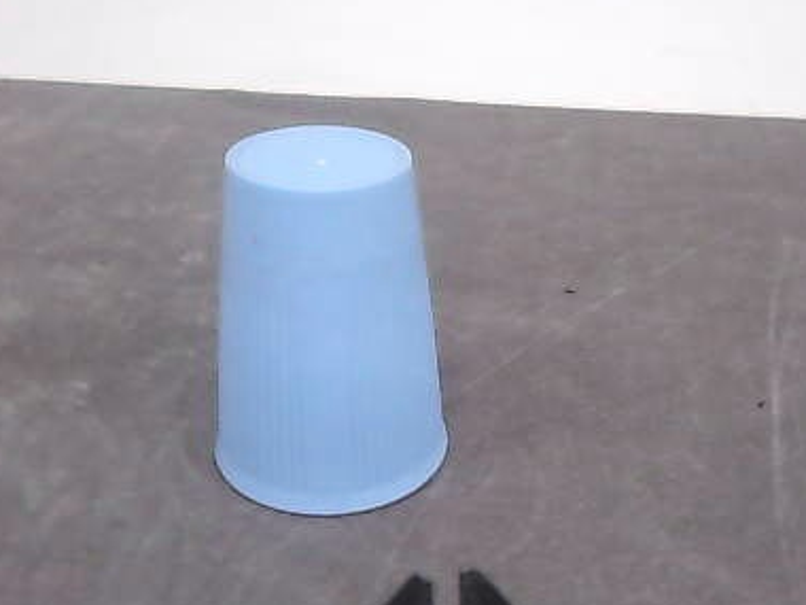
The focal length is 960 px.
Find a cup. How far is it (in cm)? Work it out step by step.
Position in the image: (329, 378)
Opposite edges: (330, 126), (330, 514)
Span in the image = 514 − 126 = 388 px
Real span ≈ 12.5 cm
Depth = focal length × real span ÷ span in the image = 960 × 12.5 ÷ 388 = 30.9 cm
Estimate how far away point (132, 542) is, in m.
0.304
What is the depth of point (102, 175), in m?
0.566
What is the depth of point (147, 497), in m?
0.323
